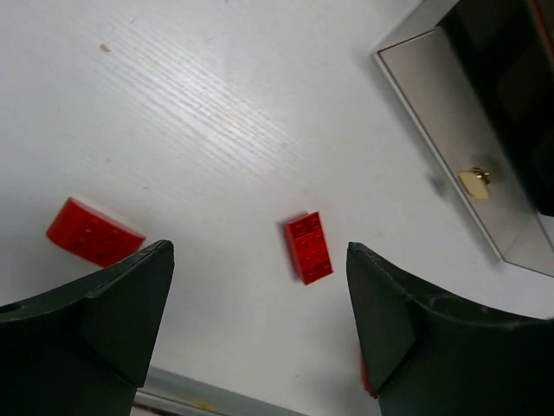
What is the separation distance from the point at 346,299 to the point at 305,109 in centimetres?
19.9

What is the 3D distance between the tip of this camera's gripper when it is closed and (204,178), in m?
0.150

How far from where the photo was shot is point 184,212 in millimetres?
283

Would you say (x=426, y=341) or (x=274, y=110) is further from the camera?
(x=274, y=110)

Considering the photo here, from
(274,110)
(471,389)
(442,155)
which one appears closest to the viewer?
(471,389)

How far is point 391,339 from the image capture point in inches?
3.65

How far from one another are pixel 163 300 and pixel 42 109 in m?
0.186

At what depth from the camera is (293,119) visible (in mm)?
305

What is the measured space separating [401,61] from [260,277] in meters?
0.255

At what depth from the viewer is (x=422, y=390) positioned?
0.075 meters

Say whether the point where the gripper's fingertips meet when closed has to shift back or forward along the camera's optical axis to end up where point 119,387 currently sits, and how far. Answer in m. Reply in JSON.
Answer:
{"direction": "back", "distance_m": 0.051}

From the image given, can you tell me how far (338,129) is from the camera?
0.324m

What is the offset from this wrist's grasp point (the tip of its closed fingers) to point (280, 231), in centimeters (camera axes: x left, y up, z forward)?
(-1.4, -0.2, 16.8)

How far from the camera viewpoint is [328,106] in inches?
12.44

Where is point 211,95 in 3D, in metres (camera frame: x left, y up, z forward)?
(0.048, 0.094, 0.276)

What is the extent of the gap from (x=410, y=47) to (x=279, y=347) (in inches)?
12.95

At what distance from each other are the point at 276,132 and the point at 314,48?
0.270 feet

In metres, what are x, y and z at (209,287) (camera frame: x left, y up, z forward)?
(0.054, -0.067, 0.301)

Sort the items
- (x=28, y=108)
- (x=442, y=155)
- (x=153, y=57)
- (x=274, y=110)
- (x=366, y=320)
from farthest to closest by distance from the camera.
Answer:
(x=442, y=155) > (x=274, y=110) > (x=153, y=57) > (x=28, y=108) > (x=366, y=320)

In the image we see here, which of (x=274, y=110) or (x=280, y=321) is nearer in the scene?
(x=274, y=110)

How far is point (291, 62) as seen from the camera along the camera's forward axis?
0.296 metres

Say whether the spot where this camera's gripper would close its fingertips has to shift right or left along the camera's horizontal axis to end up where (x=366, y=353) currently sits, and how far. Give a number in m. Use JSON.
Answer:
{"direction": "right", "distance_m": 0.039}

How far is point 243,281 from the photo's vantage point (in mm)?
312

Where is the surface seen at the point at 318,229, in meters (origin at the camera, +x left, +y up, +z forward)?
(-0.044, -0.016, 0.312)

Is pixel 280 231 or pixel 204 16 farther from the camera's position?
pixel 280 231

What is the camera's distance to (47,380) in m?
0.068

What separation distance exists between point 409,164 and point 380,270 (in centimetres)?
28.9
